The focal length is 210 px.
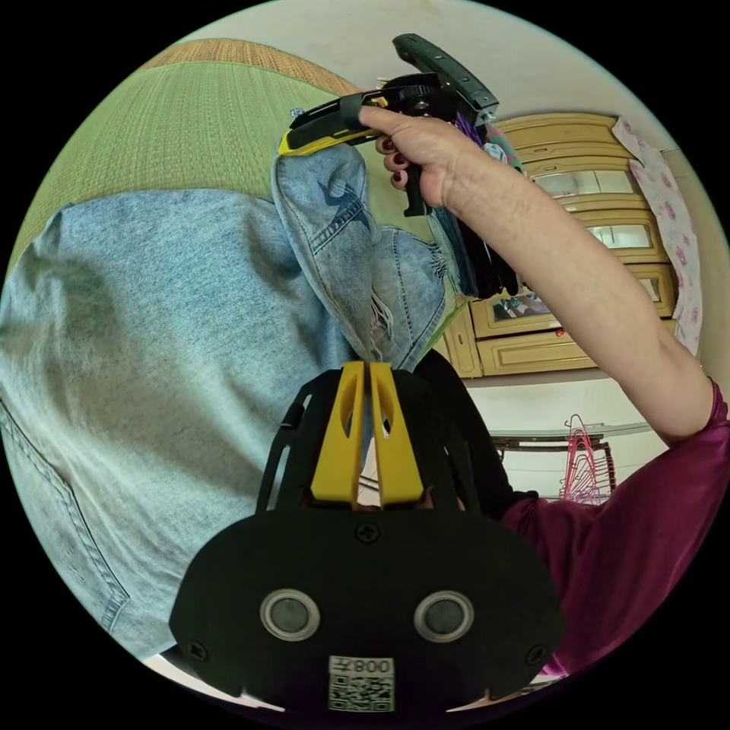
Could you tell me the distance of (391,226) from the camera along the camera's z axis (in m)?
0.54

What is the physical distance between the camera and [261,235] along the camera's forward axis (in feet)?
0.70

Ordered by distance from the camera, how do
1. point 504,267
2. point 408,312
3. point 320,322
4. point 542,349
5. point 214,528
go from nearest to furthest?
1. point 214,528
2. point 320,322
3. point 408,312
4. point 504,267
5. point 542,349

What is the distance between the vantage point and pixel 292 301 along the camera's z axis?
25.0 centimetres

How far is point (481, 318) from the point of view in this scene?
6.454 feet

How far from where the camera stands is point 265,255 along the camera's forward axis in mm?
221

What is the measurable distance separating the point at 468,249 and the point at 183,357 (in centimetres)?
100.5

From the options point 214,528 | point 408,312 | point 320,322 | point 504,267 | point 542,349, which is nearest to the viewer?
point 214,528

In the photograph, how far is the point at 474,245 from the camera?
752 millimetres

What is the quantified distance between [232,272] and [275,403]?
0.514ft

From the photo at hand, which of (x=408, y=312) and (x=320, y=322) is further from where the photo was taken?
(x=408, y=312)

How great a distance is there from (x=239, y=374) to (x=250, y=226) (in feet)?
0.58

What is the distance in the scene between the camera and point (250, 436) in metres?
0.21

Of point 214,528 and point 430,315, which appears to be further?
point 430,315

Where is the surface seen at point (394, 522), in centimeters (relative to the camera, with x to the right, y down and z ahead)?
(0.7, 4.1, 5.0)

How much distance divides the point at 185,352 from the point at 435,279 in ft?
2.31

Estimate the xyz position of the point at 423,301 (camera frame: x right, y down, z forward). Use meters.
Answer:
(0.156, -0.201, 0.581)

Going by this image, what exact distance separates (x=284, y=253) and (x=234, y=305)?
0.326ft

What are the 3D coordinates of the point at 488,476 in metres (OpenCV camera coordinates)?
(0.313, 0.272, 0.469)

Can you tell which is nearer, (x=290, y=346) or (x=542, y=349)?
(x=290, y=346)

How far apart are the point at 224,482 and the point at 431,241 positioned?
97.0 centimetres

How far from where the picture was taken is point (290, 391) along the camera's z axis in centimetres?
24.7

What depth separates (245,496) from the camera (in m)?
0.18
